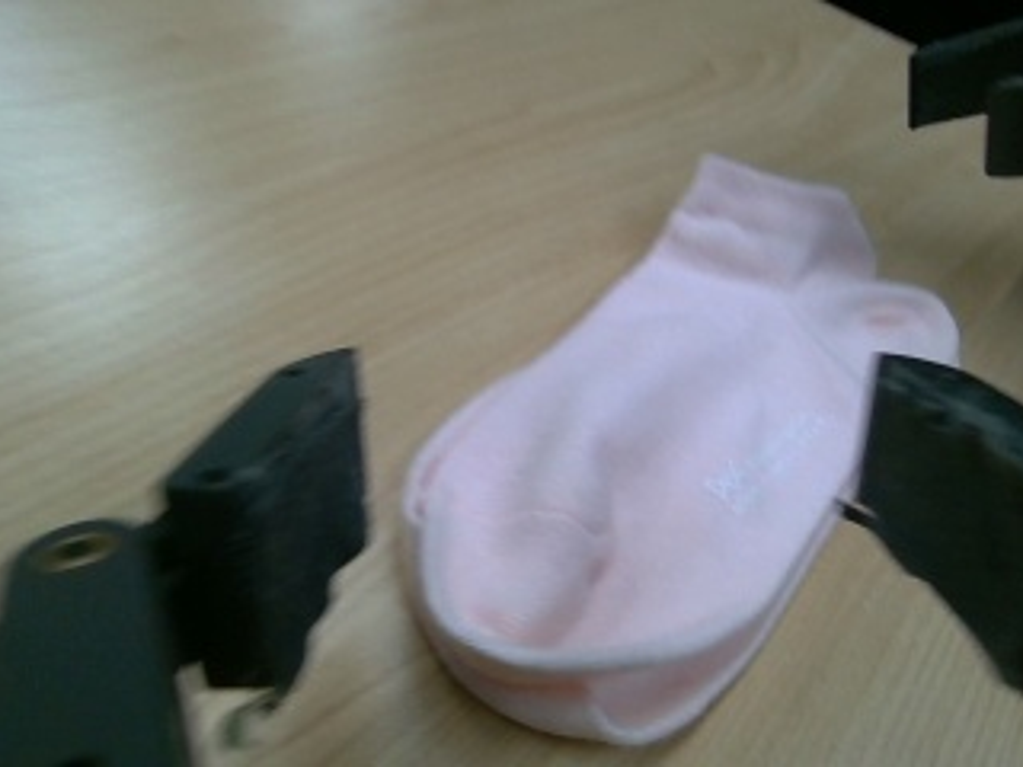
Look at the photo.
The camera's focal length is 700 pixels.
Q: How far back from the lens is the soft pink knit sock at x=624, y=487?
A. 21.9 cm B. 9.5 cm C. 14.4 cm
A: C
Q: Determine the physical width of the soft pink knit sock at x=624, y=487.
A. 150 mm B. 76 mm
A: B
